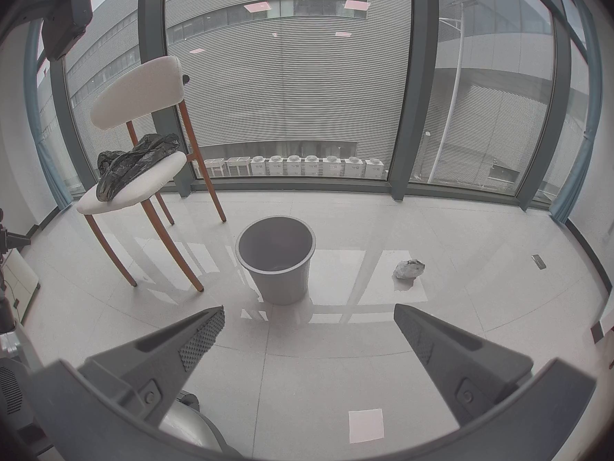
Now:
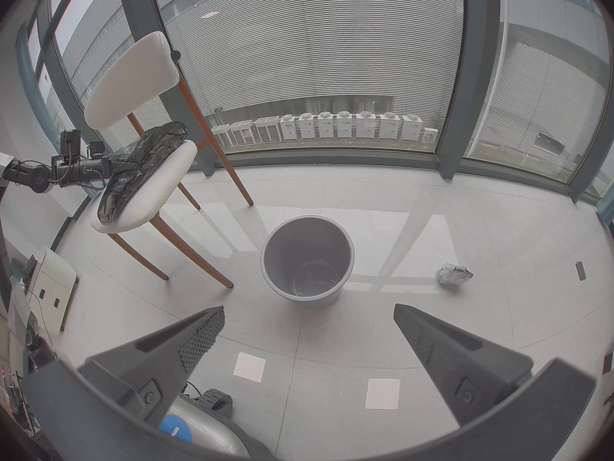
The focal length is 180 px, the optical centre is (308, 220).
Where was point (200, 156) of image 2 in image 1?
[182, 174]
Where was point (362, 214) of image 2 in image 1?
[324, 228]
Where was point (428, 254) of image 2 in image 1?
[384, 256]
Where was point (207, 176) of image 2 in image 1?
[183, 197]
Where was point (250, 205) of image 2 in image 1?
[223, 221]
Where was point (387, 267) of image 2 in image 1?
[348, 268]
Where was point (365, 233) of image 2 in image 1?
[327, 242]
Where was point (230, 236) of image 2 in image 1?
[203, 247]
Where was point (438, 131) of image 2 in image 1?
[387, 161]
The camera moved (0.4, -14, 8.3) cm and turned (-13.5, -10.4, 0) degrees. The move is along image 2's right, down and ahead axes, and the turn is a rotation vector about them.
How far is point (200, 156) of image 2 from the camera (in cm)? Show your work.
Match in image 1: (182, 174)
Lens distortion: too large to triangulate
Depth by eye ≈ 99.4 cm
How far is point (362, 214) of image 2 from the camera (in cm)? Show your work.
Match in image 1: (324, 228)
Lens distortion: small
Corrected for the turn = (324, 228) rotated by (13.5, 10.4, 0) degrees = (359, 185)
Parallax in y = 185 − 214 = -29 px
Pixels from centre = 185 − 220 = -35 px
Depth = (focal length × move down − pixels from centre × move ahead) / parallax = (180 × (-14) − (-35) × 8.3) / (-29) = (-2520 − (-290.5)) / (-29) = -2229.5 / (-29) = 76.9 cm
